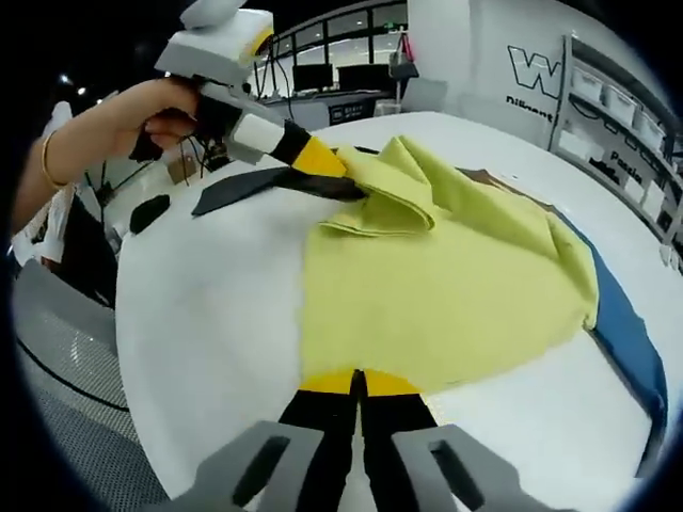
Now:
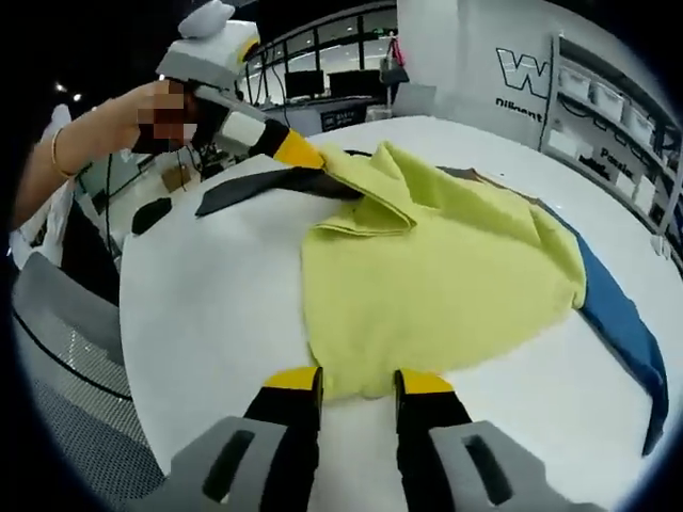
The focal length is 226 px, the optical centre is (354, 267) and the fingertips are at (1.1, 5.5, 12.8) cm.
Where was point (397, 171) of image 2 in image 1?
[417, 169]
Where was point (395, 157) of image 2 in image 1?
[413, 154]
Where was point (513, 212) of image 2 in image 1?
[530, 221]
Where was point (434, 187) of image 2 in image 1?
[451, 188]
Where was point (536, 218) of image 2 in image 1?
[553, 228]
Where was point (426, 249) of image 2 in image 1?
[438, 254]
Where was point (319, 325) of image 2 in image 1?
[319, 331]
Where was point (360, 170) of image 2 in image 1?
[377, 168]
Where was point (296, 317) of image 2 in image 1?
[296, 321]
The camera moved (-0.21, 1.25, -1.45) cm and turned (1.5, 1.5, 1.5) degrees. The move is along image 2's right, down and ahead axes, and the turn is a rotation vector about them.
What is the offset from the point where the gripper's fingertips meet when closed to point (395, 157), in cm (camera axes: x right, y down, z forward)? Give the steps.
Same point in image 1: (413, 154)
Lens distortion: too large to triangulate
Depth by eye ≈ 22.5 cm
Right of the camera ≈ 4.5 cm
Down from the camera ≈ -12.1 cm
From the fingertips = (right, down, depth) − fingertips = (4.5, -12.1, 22.5) − (1.1, 5.5, 12.8) = (3.4, -17.6, 9.7) cm
Between the fingers? no
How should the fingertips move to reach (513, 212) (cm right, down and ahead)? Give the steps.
Same point in image 1: (530, 221)
Lens distortion: significant, but it mostly cancels in the depth
With the camera's turn undone = (530, 221) rotated by (-1.5, -1.5, -1.5) degrees = (519, 224)
Disparity in y = 224 − 212 = 12 px
Pixels from centre = 224 − 267 = -43 px
Depth = (focal length × move down − pixels from centre × move ahead) ÷ disparity = (226 × 1.25 − (-43) × (-1.45)) ÷ 12 = (282.5 − 62.35) ÷ 12 = 220.15 ÷ 12 = 18.3 cm
Right of the camera ≈ 16.2 cm
Down from the camera ≈ -5.5 cm
From the fingertips = (right, down, depth) − fingertips = (16.2, -5.5, 18.3) − (1.1, 5.5, 12.8) = (15.1, -11.0, 5.5) cm
Between the fingers? no
